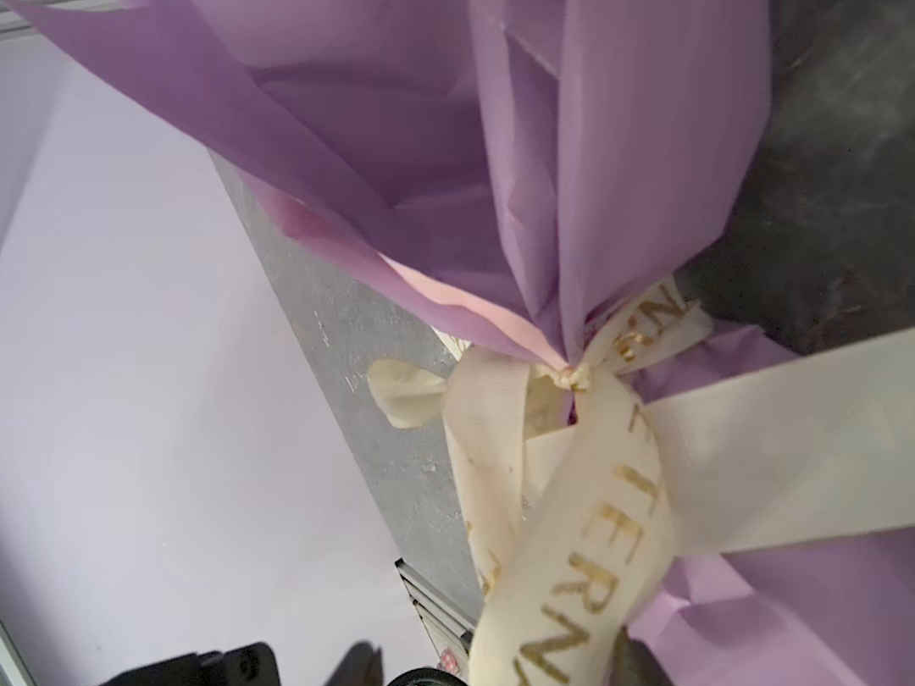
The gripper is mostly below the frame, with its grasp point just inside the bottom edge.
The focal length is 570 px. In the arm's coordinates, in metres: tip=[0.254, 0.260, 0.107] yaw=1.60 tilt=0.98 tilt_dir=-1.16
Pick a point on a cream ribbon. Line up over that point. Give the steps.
Cream ribbon: pixel (562, 561)
Going straight down, the gripper lands at: (811, 399)
Offset right in the image ≈ -0.003 m
Offset up in the image ≈ 0.014 m, ignoring height (the point only appears below the landing spot because of the viewpoint)
Image right, in the arm's axes = (cos(yaw), sin(yaw)) = (cos(1.60), sin(1.60)) = (-0.029, 1.000)
Image up, in the arm's axes = (-sin(yaw), cos(yaw)) = (-1.000, -0.029)
Move = offset right · image right + offset up · image up = -0.003 · (-0.029, 1.000) + 0.014 · (-1.000, -0.029) = (-0.014, -0.003) m
Target = tip + move = (0.254, 0.260) + (-0.014, -0.003) = (0.240, 0.257) m
Length of the move = √((-0.014)² + (-0.003)²) = 0.014 m
Lined up to begin with (within 0.02 m)? 0.014 < 0.02, so yes
